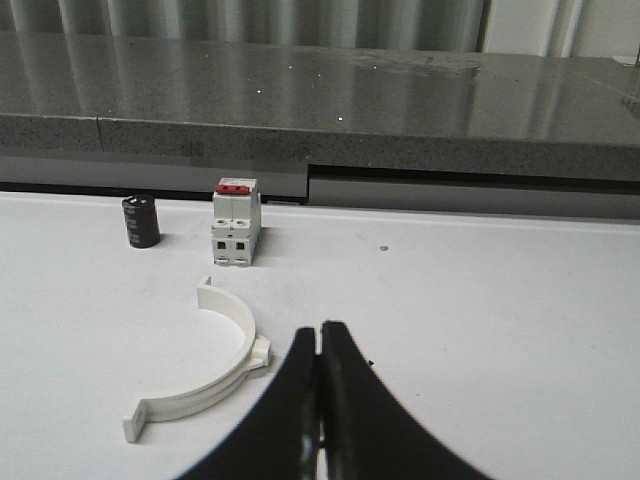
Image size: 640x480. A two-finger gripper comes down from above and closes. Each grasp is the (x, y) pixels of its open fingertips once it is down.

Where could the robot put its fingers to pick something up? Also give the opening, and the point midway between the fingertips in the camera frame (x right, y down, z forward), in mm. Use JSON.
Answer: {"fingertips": [[228, 354], [285, 360]], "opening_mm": 42, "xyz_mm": [-43, 94, 361]}

